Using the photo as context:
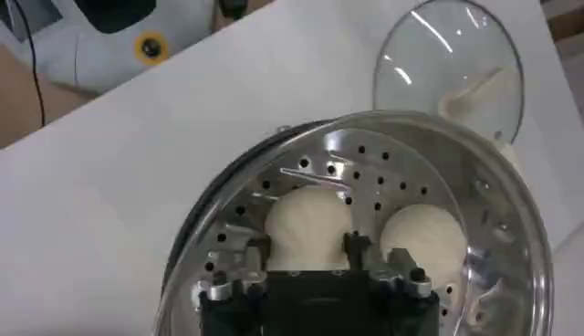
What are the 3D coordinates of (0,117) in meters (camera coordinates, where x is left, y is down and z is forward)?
(0.792, -0.148, 0.794)

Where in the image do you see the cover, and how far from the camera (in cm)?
[451,68], 46.1 cm

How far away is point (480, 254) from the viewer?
28.0 centimetres

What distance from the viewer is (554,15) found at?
39.80 inches

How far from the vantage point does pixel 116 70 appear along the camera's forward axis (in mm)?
755

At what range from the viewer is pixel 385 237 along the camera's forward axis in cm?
25.5

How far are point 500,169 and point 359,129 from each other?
10.8 centimetres

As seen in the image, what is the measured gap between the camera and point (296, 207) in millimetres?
200

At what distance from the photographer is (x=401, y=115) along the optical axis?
0.182 m

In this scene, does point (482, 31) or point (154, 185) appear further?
point (482, 31)

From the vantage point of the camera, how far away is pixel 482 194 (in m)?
0.254

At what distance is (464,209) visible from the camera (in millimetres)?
283

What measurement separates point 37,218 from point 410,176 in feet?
1.264

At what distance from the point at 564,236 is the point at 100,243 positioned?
0.761 m

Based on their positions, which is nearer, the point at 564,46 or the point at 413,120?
the point at 413,120

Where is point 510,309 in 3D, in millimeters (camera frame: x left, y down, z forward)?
(-188, 118, 255)

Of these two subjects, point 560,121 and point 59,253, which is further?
point 560,121

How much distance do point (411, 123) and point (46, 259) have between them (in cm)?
38.6
